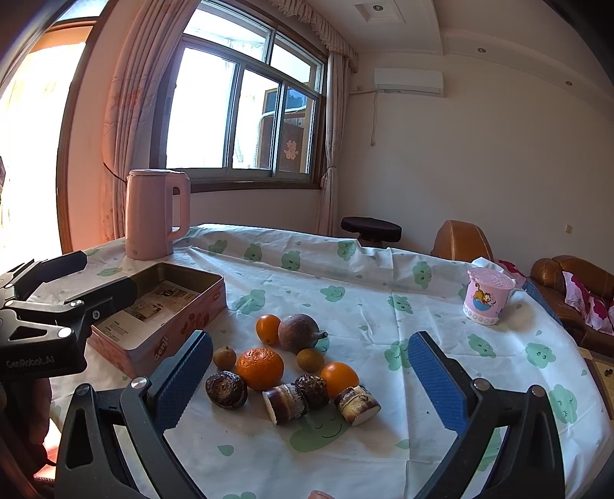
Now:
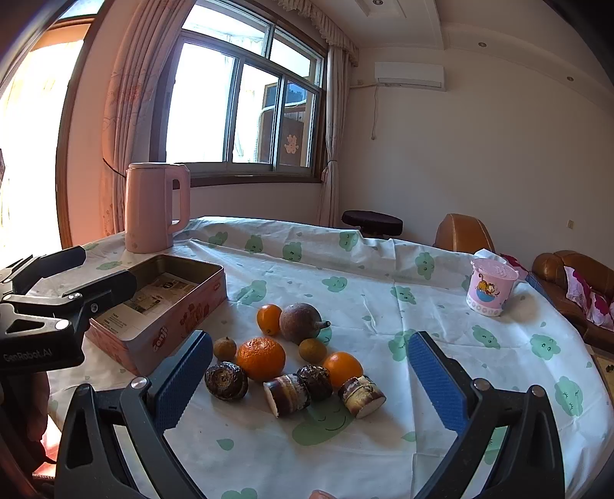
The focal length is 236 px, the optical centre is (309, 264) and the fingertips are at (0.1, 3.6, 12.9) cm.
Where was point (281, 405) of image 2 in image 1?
[280, 413]
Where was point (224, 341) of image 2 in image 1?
[224, 351]
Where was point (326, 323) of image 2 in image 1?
[324, 333]
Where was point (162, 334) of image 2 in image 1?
[163, 343]
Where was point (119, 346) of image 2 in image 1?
[121, 354]
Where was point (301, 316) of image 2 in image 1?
[299, 327]
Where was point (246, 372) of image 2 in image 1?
[246, 381]
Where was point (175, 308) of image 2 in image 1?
[175, 318]
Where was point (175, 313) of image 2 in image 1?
[176, 323]
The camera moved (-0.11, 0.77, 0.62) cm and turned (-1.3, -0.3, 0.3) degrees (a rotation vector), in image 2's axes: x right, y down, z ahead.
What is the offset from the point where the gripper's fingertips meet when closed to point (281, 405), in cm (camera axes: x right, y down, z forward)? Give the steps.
Match in image 1: (280, 413)
Lens distortion: too large to triangulate
Depth by eye ≈ 16.0 cm
Right of the camera ≈ -2.2 cm
Down from the camera ≈ 11.0 cm
Offset = (right, down, depth) − fingertips = (-2.2, 11.0, 16.0) − (0.1, 3.6, 12.9) = (-2.3, 7.4, 3.1) cm
Would the fingertips close on that exact spot? no
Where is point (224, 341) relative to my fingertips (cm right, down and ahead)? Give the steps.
Match in image 1: (224, 351)
Lens distortion: small
Corrected for the turn = (224, 351) rotated by (1.3, 0.3, -0.3) degrees = (227, 345)
Disparity in y = 345 − 341 = 4 px, too small to triangulate
Depth by eye ≈ 22.2 cm
Right of the camera ≈ -8.8 cm
Down from the camera ≈ 7.9 cm
Offset = (right, down, depth) − fingertips = (-8.8, 7.9, 22.2) − (0.1, 3.6, 12.9) = (-8.9, 4.3, 9.3) cm
Would the fingertips close on that exact spot? no
